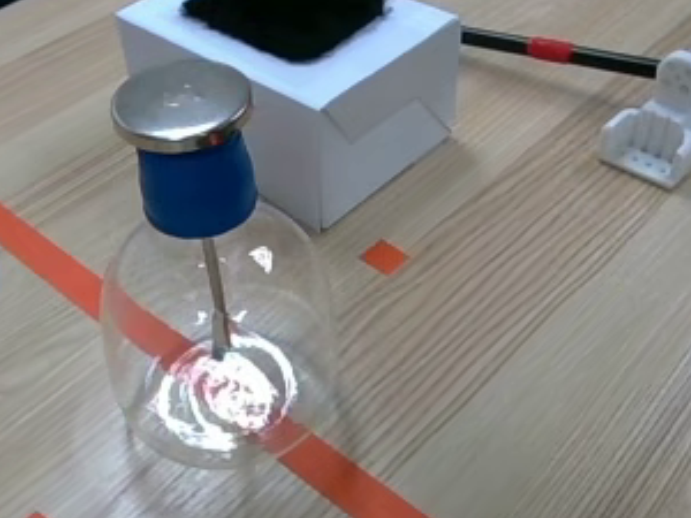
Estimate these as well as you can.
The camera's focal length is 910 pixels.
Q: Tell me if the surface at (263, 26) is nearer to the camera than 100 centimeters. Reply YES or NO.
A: YES
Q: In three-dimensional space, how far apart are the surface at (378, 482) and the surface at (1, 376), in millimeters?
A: 180 millimeters
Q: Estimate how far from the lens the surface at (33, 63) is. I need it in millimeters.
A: 608 millimeters
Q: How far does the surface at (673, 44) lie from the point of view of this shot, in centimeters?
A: 62.1 centimeters
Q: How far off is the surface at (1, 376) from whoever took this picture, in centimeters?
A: 40.5 centimeters
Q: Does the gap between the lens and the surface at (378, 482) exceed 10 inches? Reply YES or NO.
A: YES
